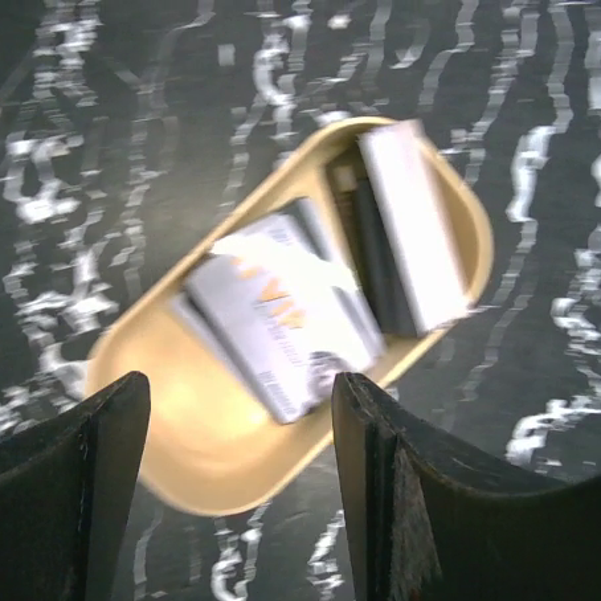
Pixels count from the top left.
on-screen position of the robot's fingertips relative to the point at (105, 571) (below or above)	Above.
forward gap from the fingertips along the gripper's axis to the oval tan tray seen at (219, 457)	1.3 inches.
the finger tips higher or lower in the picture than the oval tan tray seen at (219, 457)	Higher.
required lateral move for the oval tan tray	Left.
